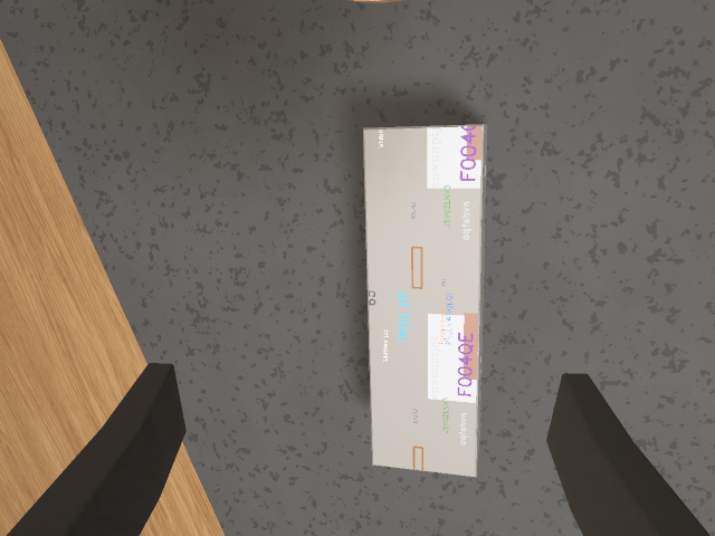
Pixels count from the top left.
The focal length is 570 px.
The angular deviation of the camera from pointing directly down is 20 degrees.
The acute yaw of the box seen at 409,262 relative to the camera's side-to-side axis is 88 degrees.
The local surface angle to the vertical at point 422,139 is 90 degrees.
